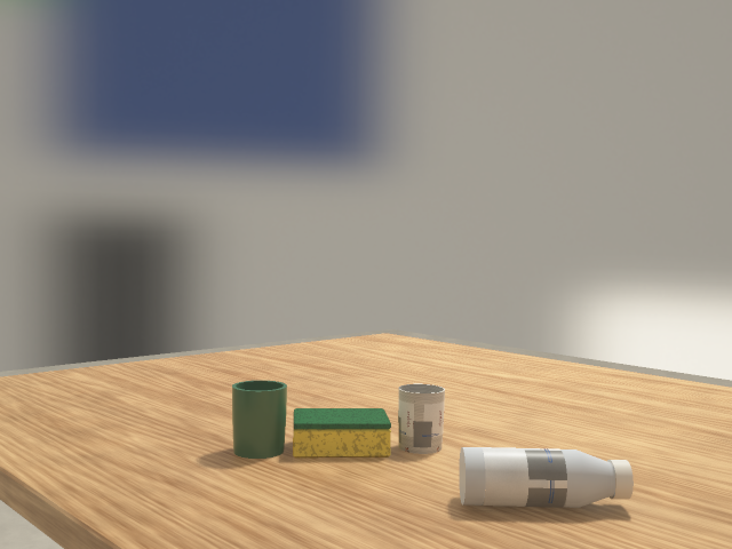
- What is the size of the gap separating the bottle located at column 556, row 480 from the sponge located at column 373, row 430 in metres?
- 0.11m
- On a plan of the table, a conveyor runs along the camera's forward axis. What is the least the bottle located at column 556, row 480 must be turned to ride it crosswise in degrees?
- 1 degree
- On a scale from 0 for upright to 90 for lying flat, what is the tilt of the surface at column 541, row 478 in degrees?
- 16 degrees
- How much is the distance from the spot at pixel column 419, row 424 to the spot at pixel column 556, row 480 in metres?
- 0.18m
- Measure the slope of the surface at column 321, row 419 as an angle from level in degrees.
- 2 degrees
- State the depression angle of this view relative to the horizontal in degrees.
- 3 degrees
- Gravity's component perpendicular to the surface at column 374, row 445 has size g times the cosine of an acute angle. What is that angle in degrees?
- 90 degrees
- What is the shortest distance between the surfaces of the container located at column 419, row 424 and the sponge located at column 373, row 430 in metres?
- 0.01m
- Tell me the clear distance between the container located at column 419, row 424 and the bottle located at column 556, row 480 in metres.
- 0.11m
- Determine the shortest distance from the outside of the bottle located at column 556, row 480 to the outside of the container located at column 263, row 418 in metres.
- 0.18m
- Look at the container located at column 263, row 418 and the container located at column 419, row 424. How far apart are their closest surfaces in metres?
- 0.11m
